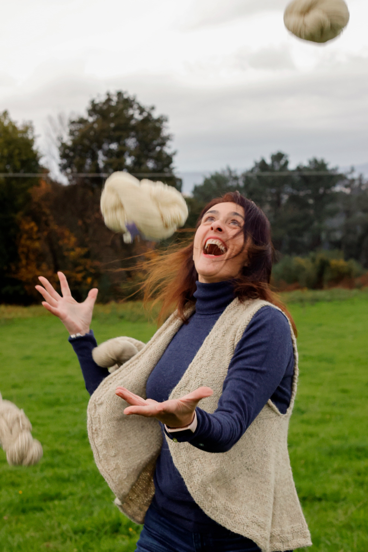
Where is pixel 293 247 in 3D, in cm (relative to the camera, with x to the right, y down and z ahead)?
(393, -102, 1884)

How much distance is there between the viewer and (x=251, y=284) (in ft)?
6.21

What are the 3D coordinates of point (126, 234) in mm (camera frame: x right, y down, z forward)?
(-266, -191, 2426)

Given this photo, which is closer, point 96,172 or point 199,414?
point 199,414

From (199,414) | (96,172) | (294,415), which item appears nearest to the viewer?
(199,414)

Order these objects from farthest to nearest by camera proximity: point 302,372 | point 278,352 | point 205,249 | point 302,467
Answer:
1. point 302,372
2. point 302,467
3. point 205,249
4. point 278,352

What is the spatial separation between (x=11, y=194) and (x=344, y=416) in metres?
13.6

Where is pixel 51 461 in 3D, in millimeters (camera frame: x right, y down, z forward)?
(-1235, 1738, 4922)

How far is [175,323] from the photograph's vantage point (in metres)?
2.14

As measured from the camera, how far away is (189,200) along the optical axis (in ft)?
48.3

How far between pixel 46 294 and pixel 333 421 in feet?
14.7

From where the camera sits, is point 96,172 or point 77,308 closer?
point 77,308

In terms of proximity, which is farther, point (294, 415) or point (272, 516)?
point (294, 415)

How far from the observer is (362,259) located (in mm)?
18766

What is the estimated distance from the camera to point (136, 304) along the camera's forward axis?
1307 cm

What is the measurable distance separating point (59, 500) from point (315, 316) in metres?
9.78

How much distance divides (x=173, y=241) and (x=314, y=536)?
2272mm

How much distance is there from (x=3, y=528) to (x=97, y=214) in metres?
12.7

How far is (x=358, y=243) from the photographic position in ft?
61.9

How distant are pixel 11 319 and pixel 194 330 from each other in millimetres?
13448

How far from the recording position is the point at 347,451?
5.00 m

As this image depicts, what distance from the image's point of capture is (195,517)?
1.75 metres

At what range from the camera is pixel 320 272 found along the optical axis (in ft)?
58.1
